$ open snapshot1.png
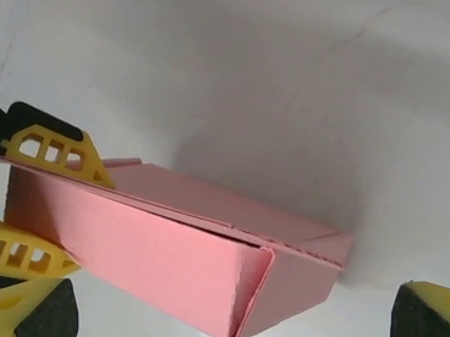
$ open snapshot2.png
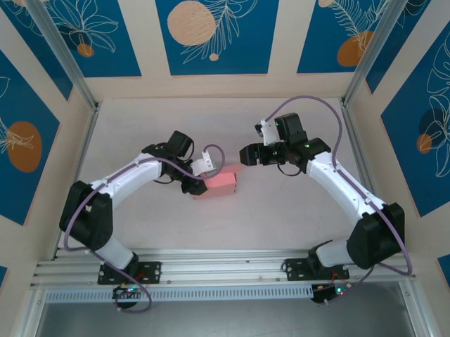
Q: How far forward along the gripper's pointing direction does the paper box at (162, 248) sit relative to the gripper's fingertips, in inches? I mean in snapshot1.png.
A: 3.4 in.
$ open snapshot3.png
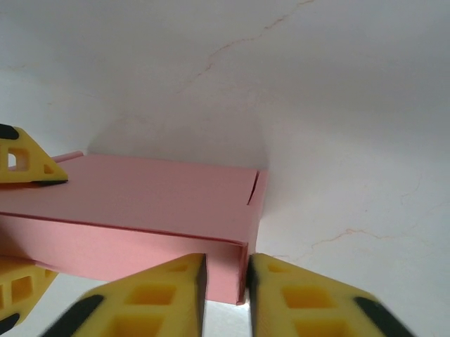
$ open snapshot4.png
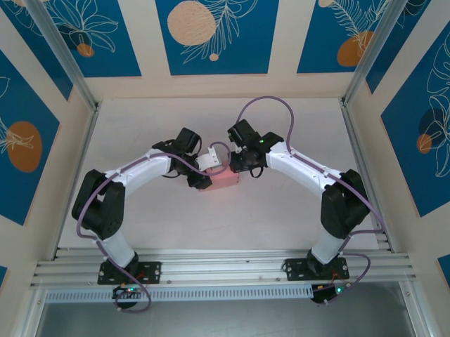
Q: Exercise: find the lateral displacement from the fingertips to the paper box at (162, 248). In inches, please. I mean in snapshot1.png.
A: Left by 1.1 in.
